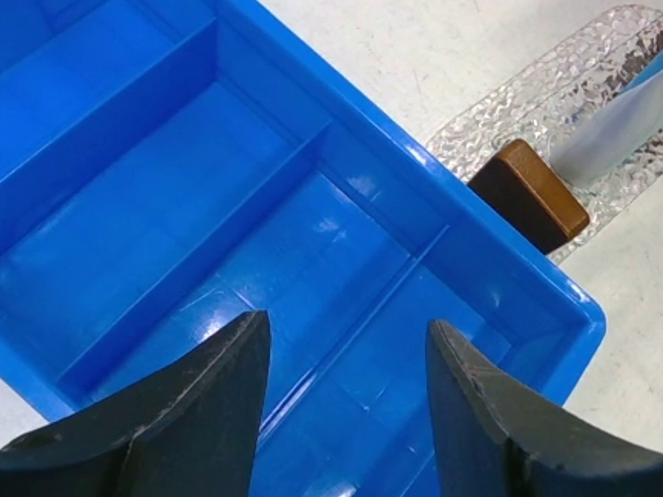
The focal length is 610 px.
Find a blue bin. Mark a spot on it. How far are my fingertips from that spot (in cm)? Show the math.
Where the fingertips would meet: at (344, 331), depth ≈ 14.9 cm
Blue bin: at (120, 163), depth ≈ 34.1 cm
Ahead = object depth − fingertip depth = 34.1 − 14.9 = 19.2 cm
Right of the fingertips ≈ -13.4 cm
Down from the fingertips ≈ -7.3 cm
Distance = √(ahead² + right² + down²) = √(19.2² + (-13.4)² + (-7.3)²) = 24.5 cm
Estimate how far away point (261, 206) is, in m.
0.329
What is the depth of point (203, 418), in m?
0.095
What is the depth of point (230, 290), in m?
0.336
